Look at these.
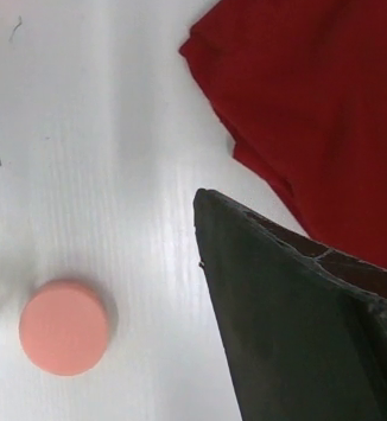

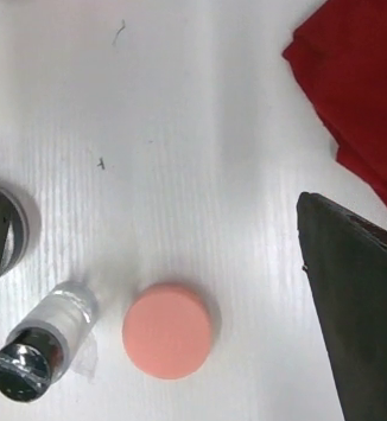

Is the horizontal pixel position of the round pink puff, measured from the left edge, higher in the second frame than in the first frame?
yes
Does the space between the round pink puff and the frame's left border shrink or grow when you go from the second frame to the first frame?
shrink
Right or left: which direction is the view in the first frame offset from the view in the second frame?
right
